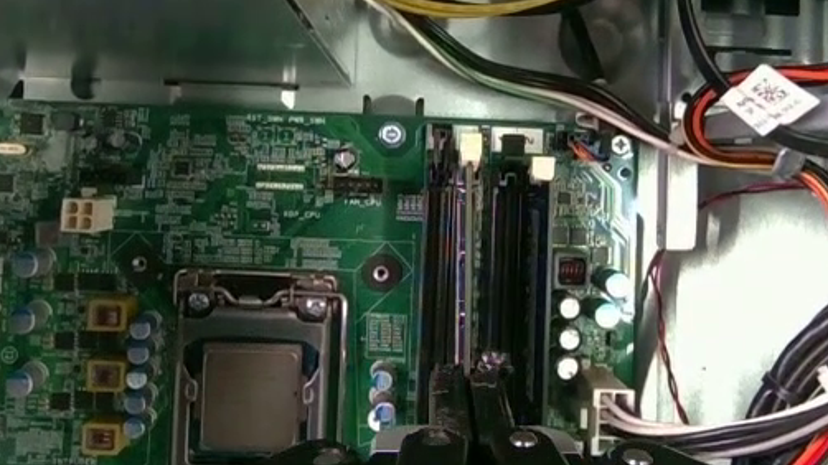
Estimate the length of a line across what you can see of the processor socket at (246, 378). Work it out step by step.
Actual size: about 5.1 cm
Edge pixels: (176, 378), (344, 379)
Size in pixels = sqrt((344 - 176)^2 + (379 - 378)^2) = 168 px
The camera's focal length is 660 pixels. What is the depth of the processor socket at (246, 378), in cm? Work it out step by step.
Distance = focal length * actual size / size in pixels = 660 * 5.1 / 168 = 20.0 cm
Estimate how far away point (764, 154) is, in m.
0.187
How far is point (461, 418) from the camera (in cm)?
11.1
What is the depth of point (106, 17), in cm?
11.9
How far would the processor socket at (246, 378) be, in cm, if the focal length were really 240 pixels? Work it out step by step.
Distance = focal length * actual size / size in pixels = 240 * 5.1 / 168 = 7.3 cm
